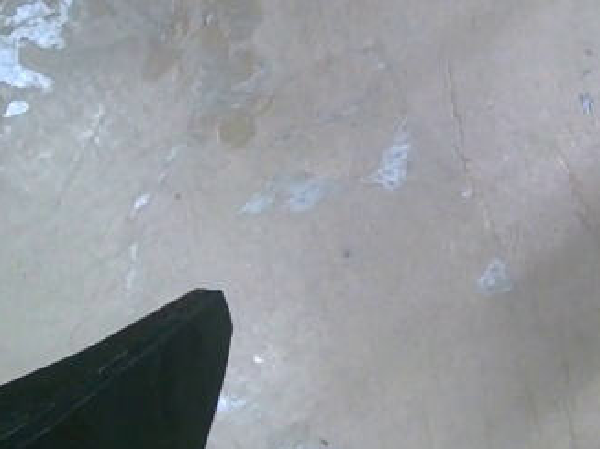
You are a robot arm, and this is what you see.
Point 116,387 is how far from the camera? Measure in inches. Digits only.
4.2
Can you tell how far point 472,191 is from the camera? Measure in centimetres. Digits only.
32.3
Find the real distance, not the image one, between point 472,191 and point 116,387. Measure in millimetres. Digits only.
238
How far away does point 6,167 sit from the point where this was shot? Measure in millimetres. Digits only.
302
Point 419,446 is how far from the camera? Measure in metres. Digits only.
0.354
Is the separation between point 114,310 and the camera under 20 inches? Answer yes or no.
Yes.
